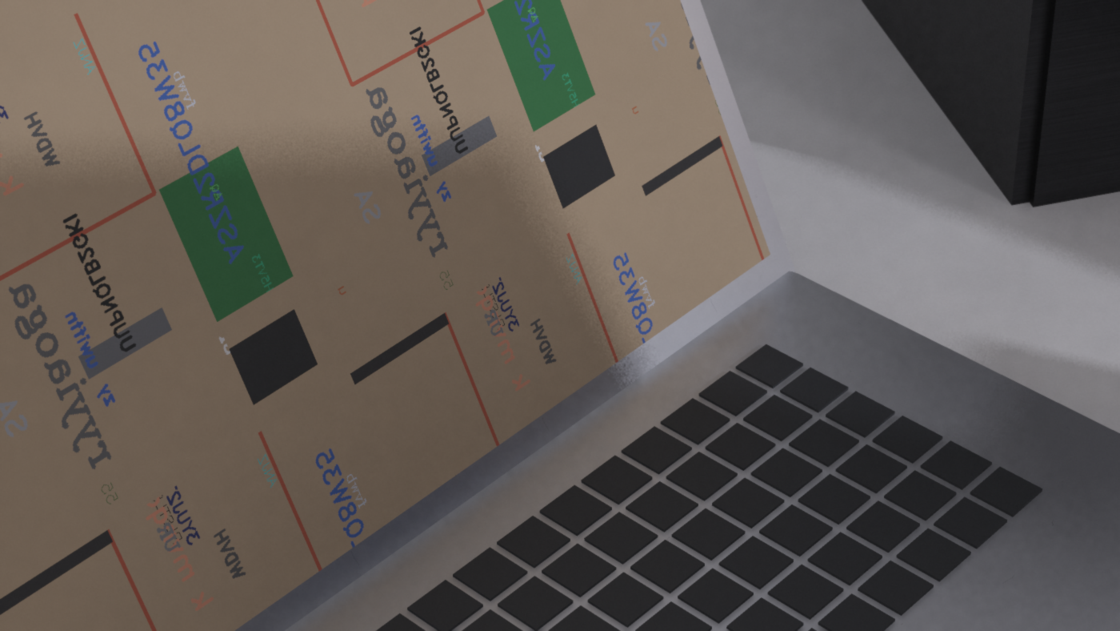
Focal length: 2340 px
closest to cam between point (347, 87) and point (924, 48)?
point (347, 87)
Could you check if point (282, 342) is closer to the camera than 37 cm?
nope
How far off is point (301, 386) from whoever took this picture? Report lengths in centimetres.
69.3
How much distance lies between point (282, 342) and point (924, 48), point to point? Report lengths in centimetres.
35.2
Distance of point (1019, 504) from the lens? Report lengths in centimetres.
72.3
In three-dimensional space, how far apart are point (695, 436) and point (266, 424)? Report lengths in centimetres.
14.7
camera to point (266, 424) distance pls
Report lengths in centimetres.
68.6
Roughly how far is point (1019, 504) from point (301, 386) in the actual scene? Report lengths in centimetres.
22.4
